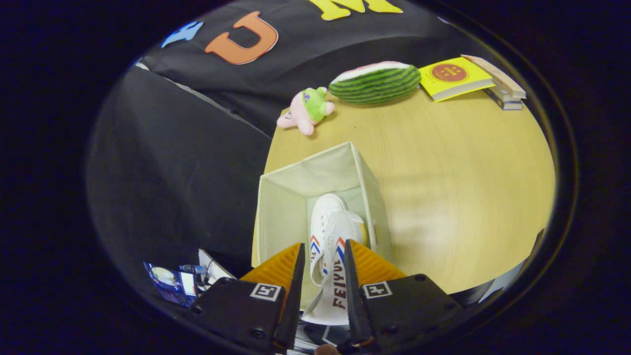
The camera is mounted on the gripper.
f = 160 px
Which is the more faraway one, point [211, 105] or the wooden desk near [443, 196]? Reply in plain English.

Looks like point [211, 105].

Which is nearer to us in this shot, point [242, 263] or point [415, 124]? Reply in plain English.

Looks like point [415, 124].

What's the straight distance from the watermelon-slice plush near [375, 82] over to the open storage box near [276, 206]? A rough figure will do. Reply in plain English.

About 0.43m, straight-line.

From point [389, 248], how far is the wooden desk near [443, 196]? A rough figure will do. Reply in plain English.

I get 0.17m.

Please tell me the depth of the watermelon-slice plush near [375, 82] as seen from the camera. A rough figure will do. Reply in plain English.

It's about 0.33m away.

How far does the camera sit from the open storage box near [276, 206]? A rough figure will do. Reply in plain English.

Approximately 0.31m.

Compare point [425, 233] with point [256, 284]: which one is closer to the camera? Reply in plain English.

Point [256, 284] sits closer.

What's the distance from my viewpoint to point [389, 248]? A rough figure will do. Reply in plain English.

Its depth is about 0.25m.

